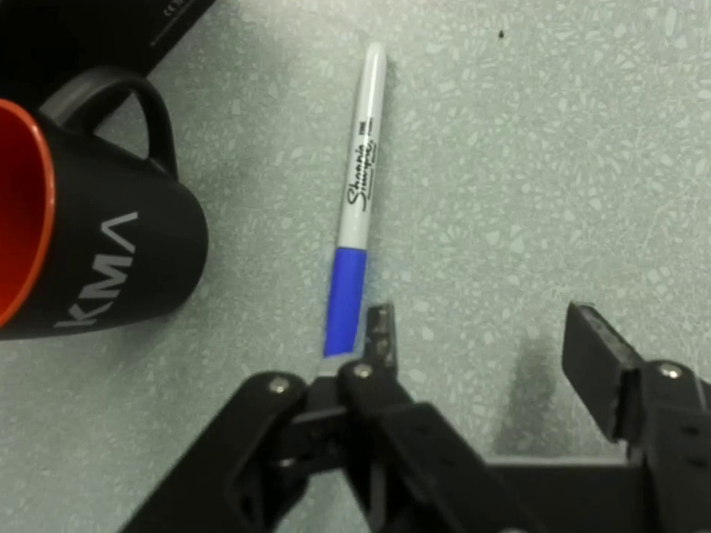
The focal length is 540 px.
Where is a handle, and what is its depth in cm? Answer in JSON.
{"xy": [111, 81], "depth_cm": 20.2}
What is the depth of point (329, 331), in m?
0.214
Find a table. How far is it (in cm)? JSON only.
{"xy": [642, 184], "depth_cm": 18.3}
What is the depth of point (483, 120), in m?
0.208
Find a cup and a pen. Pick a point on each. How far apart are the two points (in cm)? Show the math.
Cup: pixel (85, 221), depth: about 18.6 cm
Pen: pixel (358, 200), depth: about 22.1 cm
Offset across the image: about 9.3 cm
Depth offset = 22.1 - 18.6 = 3.5 cm
Straight-line distance = sqrt(offset across the image^2 + depth offset^2) = sqrt(9.3^2 + 3.5^2) = 9.9 cm
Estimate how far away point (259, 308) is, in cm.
24.3
